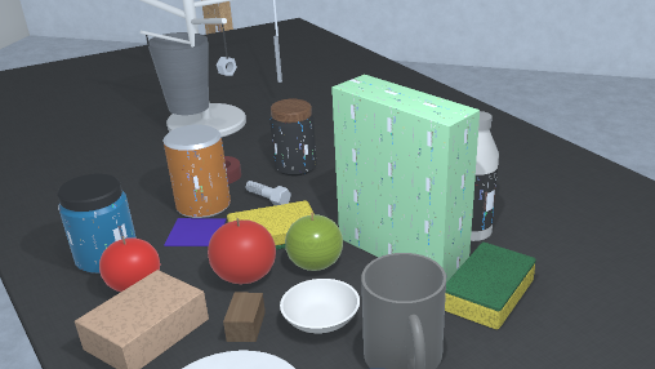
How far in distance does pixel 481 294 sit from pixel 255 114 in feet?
2.202

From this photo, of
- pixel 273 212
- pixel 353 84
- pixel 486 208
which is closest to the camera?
pixel 353 84

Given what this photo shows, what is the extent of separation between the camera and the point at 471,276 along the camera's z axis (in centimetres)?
77.2

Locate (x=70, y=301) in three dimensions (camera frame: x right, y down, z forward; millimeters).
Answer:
(-292, 135, 830)

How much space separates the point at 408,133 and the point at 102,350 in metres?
0.387

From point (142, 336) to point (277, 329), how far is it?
139mm

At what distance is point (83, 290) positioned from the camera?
0.846m

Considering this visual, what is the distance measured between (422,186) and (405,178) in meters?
0.024

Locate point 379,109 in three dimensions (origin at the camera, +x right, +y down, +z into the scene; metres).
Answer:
(0.059, -0.084, 0.771)

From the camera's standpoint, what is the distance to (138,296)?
765 millimetres

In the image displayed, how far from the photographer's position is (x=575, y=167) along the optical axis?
1.062 meters

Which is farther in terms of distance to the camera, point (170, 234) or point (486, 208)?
point (170, 234)

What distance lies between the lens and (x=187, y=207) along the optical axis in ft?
3.176

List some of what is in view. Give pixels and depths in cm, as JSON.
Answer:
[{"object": "box", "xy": [405, 170], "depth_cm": 77.8}, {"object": "bolt", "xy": [272, 195], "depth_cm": 98.7}, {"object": "mug", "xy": [400, 318], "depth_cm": 64.2}]

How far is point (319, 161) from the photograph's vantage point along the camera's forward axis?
1.113 metres

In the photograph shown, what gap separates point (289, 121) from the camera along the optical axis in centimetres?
102.9

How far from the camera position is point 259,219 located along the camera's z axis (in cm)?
91.8
